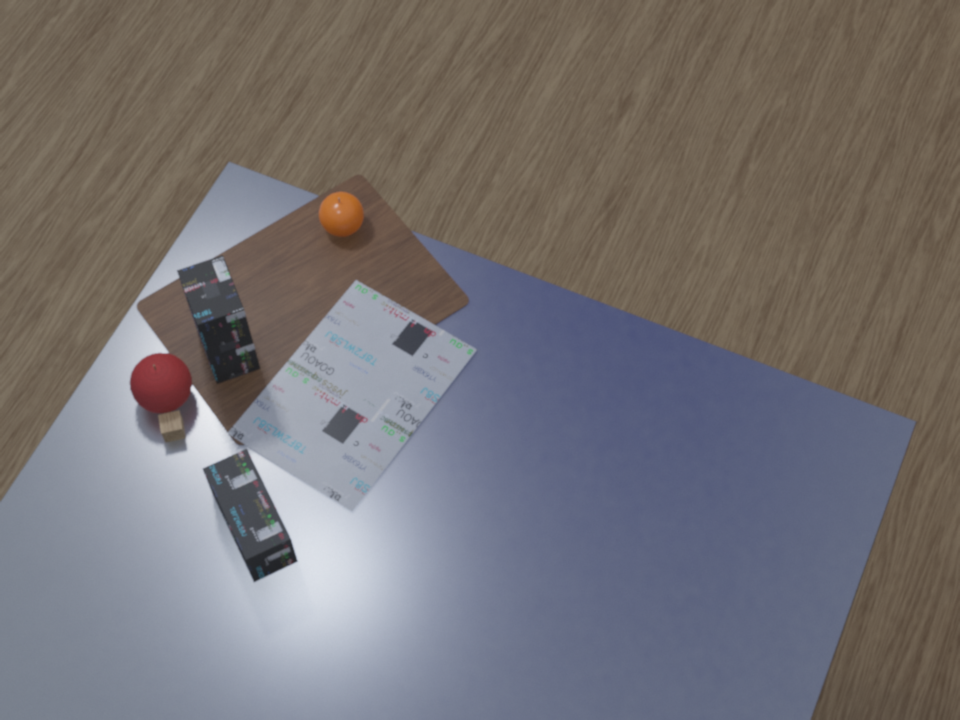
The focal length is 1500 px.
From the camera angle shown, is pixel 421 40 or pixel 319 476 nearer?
pixel 319 476

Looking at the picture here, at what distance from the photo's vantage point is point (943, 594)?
278.5 cm

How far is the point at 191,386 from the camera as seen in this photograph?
2040 millimetres

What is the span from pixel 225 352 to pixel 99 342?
113.9cm

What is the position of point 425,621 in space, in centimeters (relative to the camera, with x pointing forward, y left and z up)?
(190.7, 6.9, -33.3)

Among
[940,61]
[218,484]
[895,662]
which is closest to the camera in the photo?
[218,484]

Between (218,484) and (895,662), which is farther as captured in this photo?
(895,662)

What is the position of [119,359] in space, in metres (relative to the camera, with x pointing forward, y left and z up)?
(2.101, 0.505, 0.001)

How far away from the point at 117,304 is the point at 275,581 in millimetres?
1339

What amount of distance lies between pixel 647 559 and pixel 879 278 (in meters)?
1.403

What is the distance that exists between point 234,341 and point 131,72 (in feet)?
5.324

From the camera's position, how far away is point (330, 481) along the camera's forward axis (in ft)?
6.569

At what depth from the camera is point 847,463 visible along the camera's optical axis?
2.012 m

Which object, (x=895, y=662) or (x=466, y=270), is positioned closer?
(x=466, y=270)

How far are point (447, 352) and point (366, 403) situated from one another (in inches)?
5.38

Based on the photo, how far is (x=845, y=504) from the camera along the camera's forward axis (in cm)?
198.2

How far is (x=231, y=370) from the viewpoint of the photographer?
2.062 m

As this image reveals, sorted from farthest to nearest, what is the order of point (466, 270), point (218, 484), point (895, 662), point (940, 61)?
point (940, 61)
point (895, 662)
point (466, 270)
point (218, 484)

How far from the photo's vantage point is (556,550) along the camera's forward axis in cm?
195.3

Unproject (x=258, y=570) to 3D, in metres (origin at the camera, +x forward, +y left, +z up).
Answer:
(1.911, 0.282, -0.268)

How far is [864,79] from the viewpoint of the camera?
11.141 feet

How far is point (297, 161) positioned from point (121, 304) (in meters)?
0.504

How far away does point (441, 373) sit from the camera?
6.833 feet
